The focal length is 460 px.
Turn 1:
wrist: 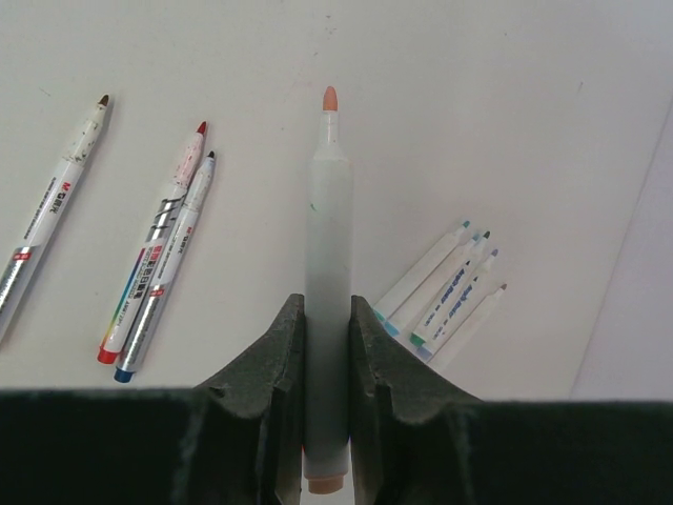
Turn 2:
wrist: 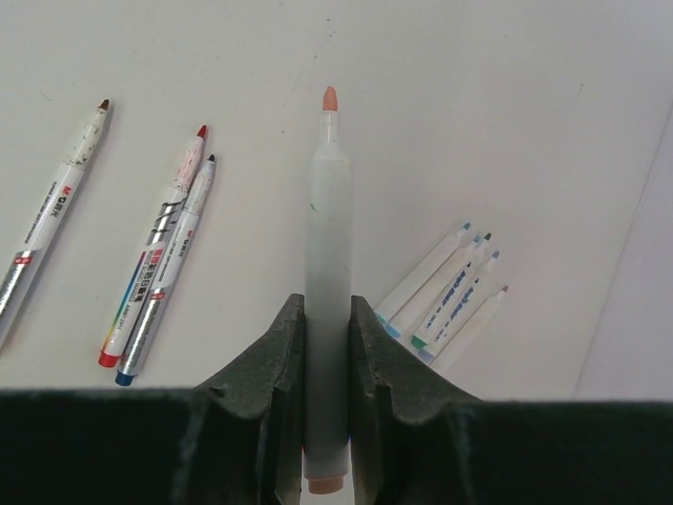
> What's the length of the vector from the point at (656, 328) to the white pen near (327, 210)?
51.9 centimetres
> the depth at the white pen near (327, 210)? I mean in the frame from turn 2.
11.6 centimetres
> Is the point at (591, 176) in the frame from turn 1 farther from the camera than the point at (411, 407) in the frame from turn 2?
yes
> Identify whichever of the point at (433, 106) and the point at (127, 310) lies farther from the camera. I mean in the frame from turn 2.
the point at (433, 106)
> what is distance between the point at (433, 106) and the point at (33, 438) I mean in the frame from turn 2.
31.8 centimetres
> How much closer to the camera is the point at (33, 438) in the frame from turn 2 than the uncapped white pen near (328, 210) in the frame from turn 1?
8.4 centimetres
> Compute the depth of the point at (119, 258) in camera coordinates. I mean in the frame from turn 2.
23.1 centimetres
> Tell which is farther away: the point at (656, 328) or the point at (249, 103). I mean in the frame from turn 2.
the point at (656, 328)
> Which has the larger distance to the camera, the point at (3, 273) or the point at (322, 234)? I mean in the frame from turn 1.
the point at (3, 273)
